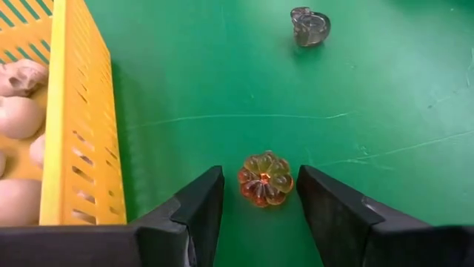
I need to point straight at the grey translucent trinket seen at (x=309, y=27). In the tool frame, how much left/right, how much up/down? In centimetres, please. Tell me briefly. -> You'd move 3.0 centimetres right and 6.7 centimetres up.
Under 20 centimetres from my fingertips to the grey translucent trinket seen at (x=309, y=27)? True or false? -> true
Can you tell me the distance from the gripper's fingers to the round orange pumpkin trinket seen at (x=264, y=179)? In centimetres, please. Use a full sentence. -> The round orange pumpkin trinket seen at (x=264, y=179) sits 0.2 centimetres from the gripper's fingertips.
